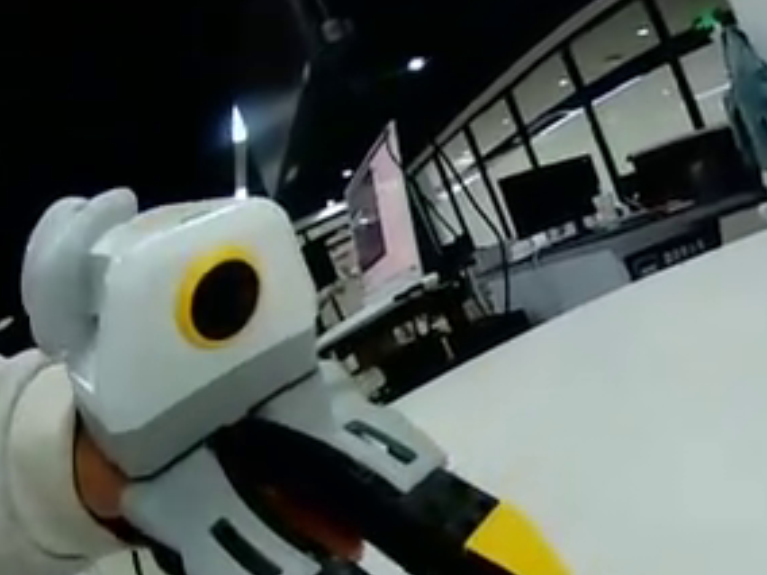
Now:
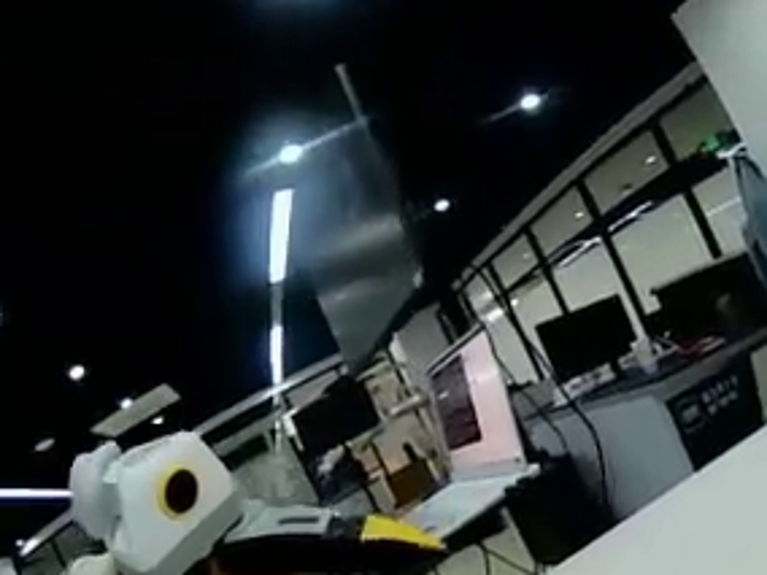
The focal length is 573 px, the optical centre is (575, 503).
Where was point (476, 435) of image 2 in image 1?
[382, 251]
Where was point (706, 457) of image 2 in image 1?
hidden
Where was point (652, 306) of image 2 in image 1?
[626, 170]
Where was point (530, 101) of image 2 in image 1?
out of view
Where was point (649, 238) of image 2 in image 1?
[633, 110]
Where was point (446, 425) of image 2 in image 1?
[360, 246]
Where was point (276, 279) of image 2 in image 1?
[239, 138]
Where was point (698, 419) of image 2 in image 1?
hidden
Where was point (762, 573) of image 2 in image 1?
[647, 363]
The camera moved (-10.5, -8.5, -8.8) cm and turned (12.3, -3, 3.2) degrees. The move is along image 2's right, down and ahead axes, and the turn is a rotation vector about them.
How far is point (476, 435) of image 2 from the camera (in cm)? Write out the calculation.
In image 1: (382, 251)
Lens distortion: too large to triangulate
Depth by eye ≈ 97.1 cm
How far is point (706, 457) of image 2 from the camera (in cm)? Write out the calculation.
In image 1: hidden, so can't triangulate
Depth by eye ≈ 238.1 cm
